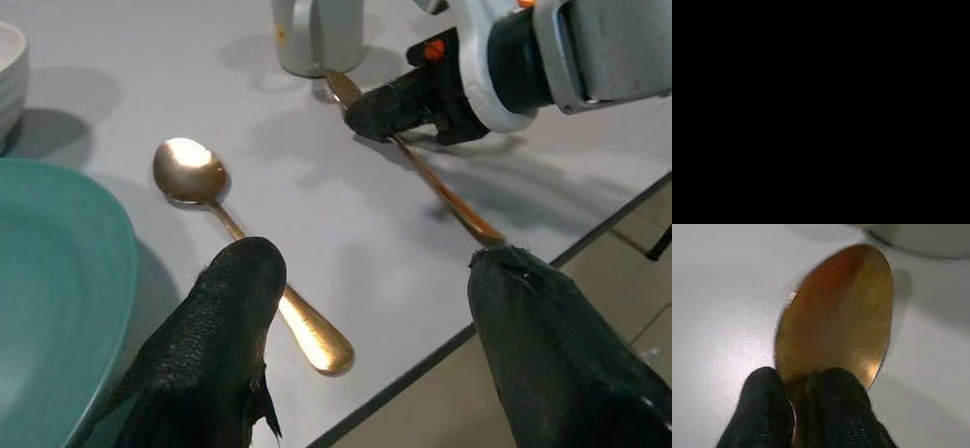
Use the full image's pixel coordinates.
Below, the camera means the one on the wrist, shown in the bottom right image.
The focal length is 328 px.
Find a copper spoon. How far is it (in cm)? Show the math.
Location: (838, 321)
Endpoints: (788, 305), (871, 383)
Size in pixels = √((871 - 788)² + (383 - 305)²) = 114 px
True size ≈ 4.1 cm
Distance = focal length × true size / size in pixels = 328 × 4.1 / 114 = 11.8 cm
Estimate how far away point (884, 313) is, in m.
0.12
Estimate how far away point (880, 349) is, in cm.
12.0
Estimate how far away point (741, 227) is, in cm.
16.3
